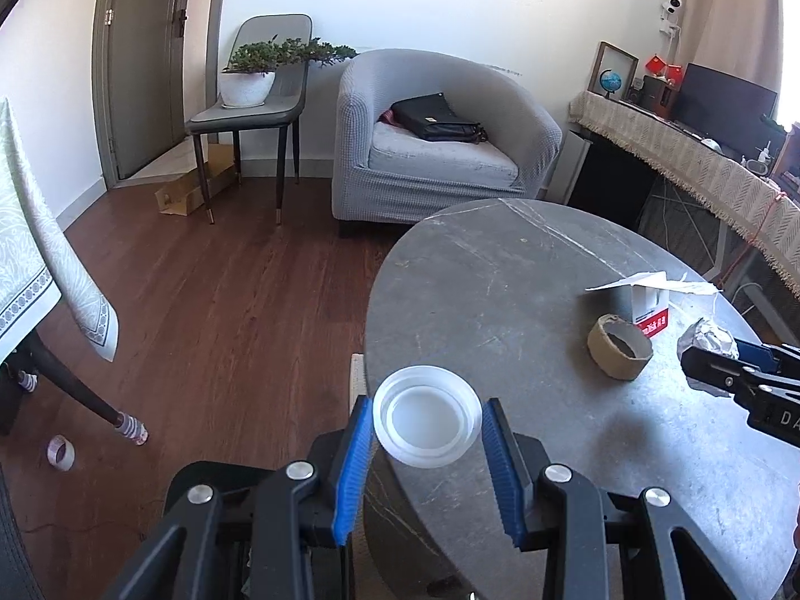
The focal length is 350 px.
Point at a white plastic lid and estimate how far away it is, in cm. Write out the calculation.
Pixel: (428, 414)
Endpoints: (427, 365), (427, 468)
Span in the image = 468 − 365 = 103 px
True span ≈ 3.9 cm
Depth = focal length × true span ÷ span in the image = 350 × 3.9 ÷ 103 = 13.3 cm
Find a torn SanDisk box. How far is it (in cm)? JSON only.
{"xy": [650, 289], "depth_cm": 24.1}
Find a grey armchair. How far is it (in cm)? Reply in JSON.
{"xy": [390, 175], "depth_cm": 96.5}
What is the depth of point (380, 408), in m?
0.122
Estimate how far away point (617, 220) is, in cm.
152.2
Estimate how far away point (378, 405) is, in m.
0.121
